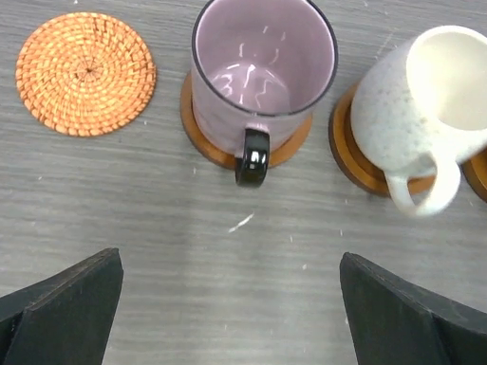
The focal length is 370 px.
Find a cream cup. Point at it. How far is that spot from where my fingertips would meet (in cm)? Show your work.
Where the fingertips would meet: at (230, 258), depth ≈ 14.9 cm
Cream cup: at (440, 96), depth ≈ 27.3 cm
Ahead = object depth - fingertip depth = 27.3 - 14.9 = 12.4 cm
Right of the fingertips ≈ 15.3 cm
Down from the fingertips ≈ -10.6 cm
Straight-line distance = sqrt(ahead^2 + right^2 + down^2) = sqrt(12.4^2 + 15.3^2 + (-10.6)^2) = 22.4 cm
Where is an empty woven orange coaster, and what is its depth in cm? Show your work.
Location: (86, 72)
Opposite edges: (23, 104), (146, 43)
Size in the image = sqrt((146 - 23)^2 + (104 - 43)^2) = 137 px
Physical size ≈ 10.8 cm
Depth = focal length * physical size / size in the image = 370 * 10.8 / 137 = 29.2 cm
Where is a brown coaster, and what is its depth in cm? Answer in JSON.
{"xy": [208, 143], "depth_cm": 29.0}
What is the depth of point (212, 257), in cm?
28.8
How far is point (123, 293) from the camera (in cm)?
27.5
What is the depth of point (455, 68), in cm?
25.8
